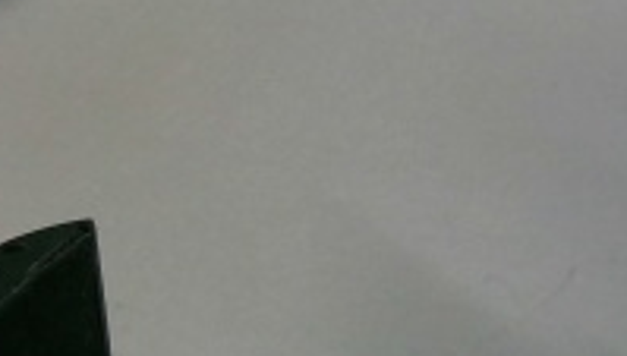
### Give the depth of the spot at (376, 127) relative to the camera.
A: 112 mm
B: 186 mm
B

### Does the camera see the spot at (20, 67) from a shorter distance than the spot at (155, 269)?
A: Yes
B: No
B

### Guess how far the spot at (212, 288) is from the lens.
A: 169 mm
B: 498 mm
C: 290 mm
D: 99 mm
A

### Please determine whether the spot at (86, 171) is closer to the camera than the spot at (619, 326).
A: No
B: Yes
A

### Where along the depth axis is the spot at (477, 77), counting from the camera?
A: 187 mm
B: 270 mm
C: 559 mm
D: 388 mm
A

